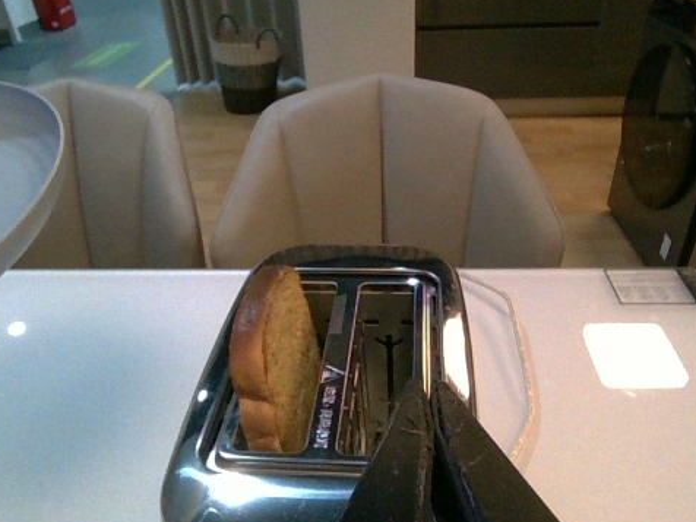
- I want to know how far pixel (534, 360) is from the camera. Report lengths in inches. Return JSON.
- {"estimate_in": 23.3}
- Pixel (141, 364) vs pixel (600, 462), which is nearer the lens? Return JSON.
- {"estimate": "pixel (600, 462)"}
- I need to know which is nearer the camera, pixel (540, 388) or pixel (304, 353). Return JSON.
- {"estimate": "pixel (304, 353)"}
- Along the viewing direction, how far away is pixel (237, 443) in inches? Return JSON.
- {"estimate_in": 11.5}
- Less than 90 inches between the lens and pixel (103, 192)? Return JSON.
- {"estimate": true}
